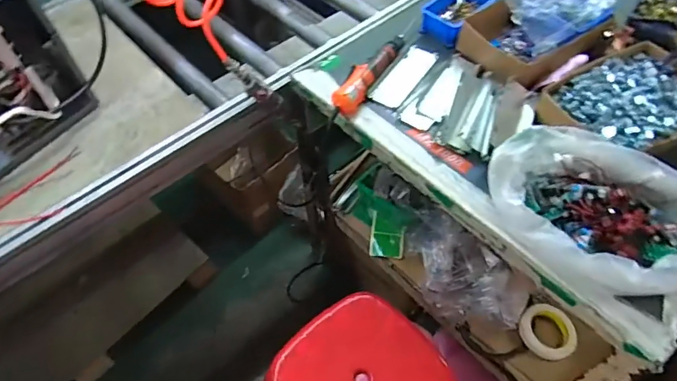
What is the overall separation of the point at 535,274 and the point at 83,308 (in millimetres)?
1170

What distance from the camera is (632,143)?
0.781 metres

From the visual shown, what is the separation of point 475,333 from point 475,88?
53.5 cm

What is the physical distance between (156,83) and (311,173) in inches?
16.14

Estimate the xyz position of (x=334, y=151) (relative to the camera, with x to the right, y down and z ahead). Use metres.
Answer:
(-0.012, -0.101, 1.224)

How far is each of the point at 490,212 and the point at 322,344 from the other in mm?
380

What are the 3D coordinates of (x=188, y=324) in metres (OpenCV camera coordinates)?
(-0.461, 0.409, 1.400)

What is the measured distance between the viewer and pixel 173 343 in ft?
4.507

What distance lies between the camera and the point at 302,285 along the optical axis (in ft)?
4.959

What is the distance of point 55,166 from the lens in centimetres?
85.6

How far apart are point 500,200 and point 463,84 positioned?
0.861ft

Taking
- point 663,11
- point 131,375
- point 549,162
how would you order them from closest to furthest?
point 549,162, point 663,11, point 131,375

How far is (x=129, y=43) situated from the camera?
1.054 m

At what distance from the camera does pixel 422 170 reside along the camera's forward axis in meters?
0.809

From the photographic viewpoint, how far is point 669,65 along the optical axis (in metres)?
0.867

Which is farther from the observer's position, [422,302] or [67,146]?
[422,302]

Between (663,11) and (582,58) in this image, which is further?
(663,11)

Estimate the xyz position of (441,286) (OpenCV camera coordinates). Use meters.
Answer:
(0.235, 0.219, 1.086)

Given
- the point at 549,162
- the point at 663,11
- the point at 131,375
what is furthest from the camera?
the point at 131,375

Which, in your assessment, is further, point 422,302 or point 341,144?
point 341,144

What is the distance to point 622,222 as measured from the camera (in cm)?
70.0

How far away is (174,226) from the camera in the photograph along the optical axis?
1416 millimetres

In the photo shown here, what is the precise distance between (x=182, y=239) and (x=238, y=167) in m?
0.358
